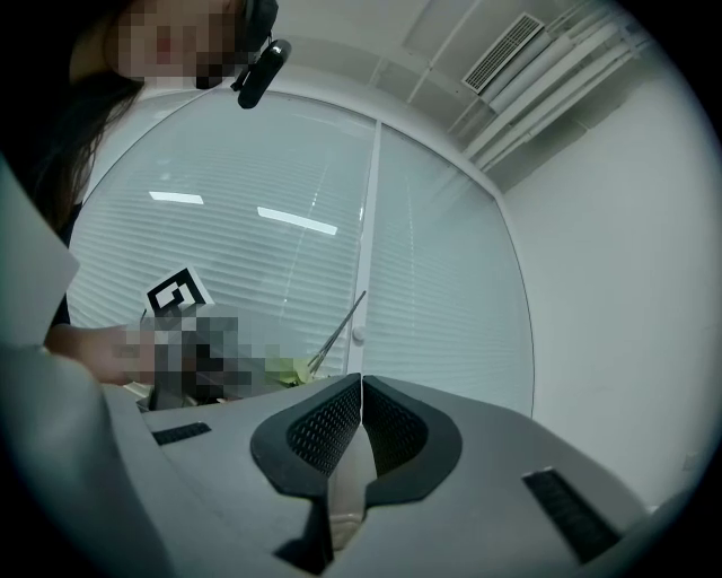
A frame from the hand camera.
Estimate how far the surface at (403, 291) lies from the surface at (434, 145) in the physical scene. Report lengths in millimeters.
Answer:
Approximately 1170 millimeters.
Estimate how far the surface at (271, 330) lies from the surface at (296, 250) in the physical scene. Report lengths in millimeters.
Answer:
Approximately 192 millimeters.
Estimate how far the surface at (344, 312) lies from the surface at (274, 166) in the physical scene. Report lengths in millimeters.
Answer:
Approximately 497 millimeters.
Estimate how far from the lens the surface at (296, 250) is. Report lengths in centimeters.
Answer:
Approximately 38.8 centimeters.
